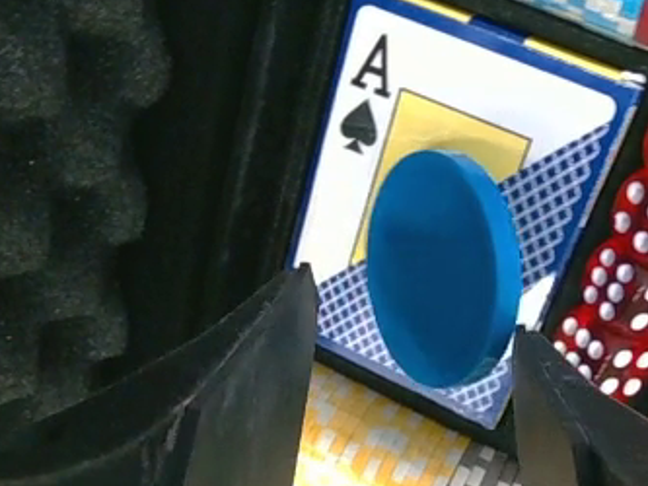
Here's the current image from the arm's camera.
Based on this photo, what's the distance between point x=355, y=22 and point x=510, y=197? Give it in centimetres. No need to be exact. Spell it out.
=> five centimetres
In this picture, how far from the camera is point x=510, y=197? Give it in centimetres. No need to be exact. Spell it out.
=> sixteen centimetres
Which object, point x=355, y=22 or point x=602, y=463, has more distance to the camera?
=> point x=355, y=22
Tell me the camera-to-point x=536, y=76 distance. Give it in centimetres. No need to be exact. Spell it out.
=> fifteen centimetres
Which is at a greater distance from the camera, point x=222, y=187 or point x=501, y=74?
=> point x=222, y=187
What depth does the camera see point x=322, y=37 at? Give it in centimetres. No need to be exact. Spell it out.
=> seventeen centimetres
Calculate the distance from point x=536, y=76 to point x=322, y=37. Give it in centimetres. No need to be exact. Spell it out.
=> five centimetres
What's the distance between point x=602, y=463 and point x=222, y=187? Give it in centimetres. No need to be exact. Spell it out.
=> twelve centimetres
